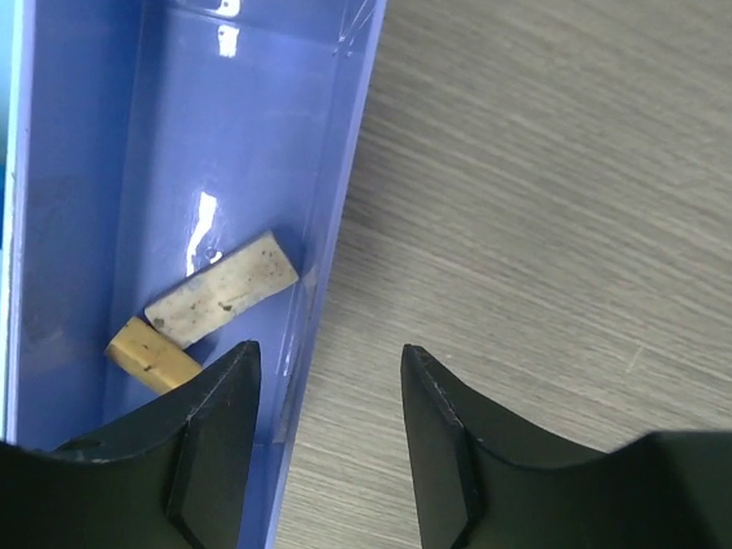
Query: From fingertips to the block at (217,293), what's the distance? Report lengths in millimetres.
Result: 58 mm
